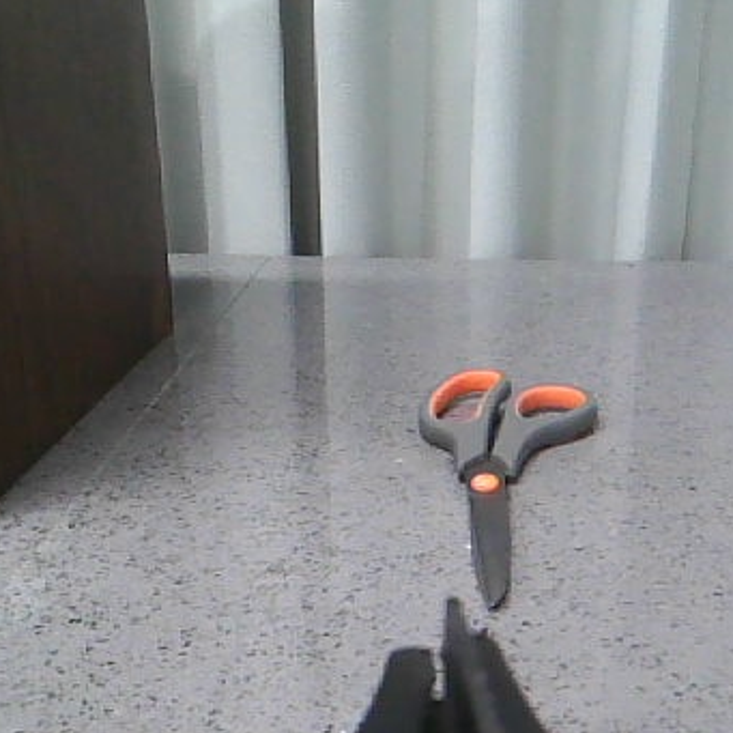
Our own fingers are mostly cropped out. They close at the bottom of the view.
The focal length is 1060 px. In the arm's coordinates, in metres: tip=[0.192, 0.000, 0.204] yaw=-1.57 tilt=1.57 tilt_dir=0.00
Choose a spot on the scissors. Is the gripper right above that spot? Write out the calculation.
Scissors: pixel (495, 452)
Going straight down, the gripper lands: below the image
Offset right in the image ≈ 0.019 m
Offset up in the image ≈ 0.302 m
Image right, in the arm's axes = (cos(yaw), sin(yaw)) = (cos(-1.57), sin(-1.57)) = (0.001, -1.000)
Image up, in the arm's axes = (-sin(yaw), cos(yaw)) = (1.000, 0.001)
Move = offset right · image right + offset up · image up = 0.019 · (0.001, -1.000) + 0.302 · (1.000, 0.001) = (0.302, -0.019) m
New position = tip + move = (0.192, 0.000) + (0.302, -0.019) = (0.494, -0.019) m
Distance to move = √(0.302² + (-0.019)²) = 0.303 m
Lined up (within 0.02 m)? 0.303 ≥ 0.02, so no
